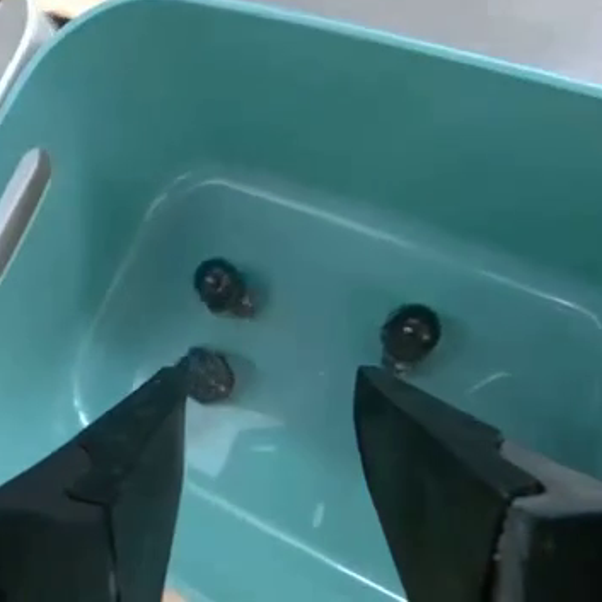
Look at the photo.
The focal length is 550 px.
From the tips of the fingers, how far forward along the approach axis is the green tray at <555, 191>? Tell me briefly.
About 2.0in.
what's the in-plane offset to the green tray at <555, 191> from the tool tip's line
Tell me briefly.
Roughly 3.0in right and 1.2in up.
